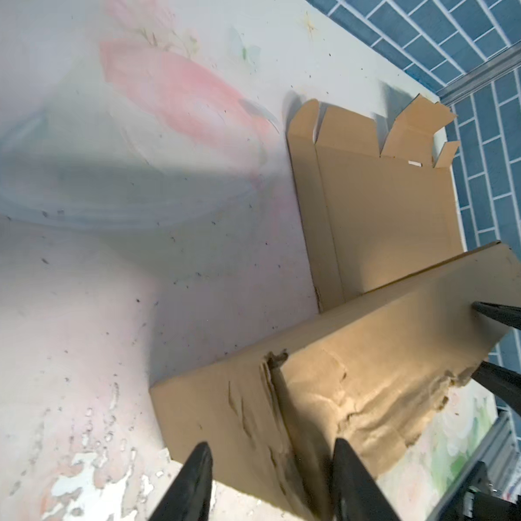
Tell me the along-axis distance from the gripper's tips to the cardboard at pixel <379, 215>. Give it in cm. 38.2
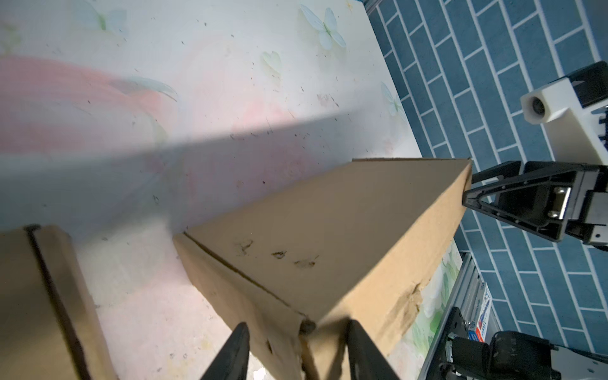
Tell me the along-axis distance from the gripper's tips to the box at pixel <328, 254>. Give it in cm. 3.4
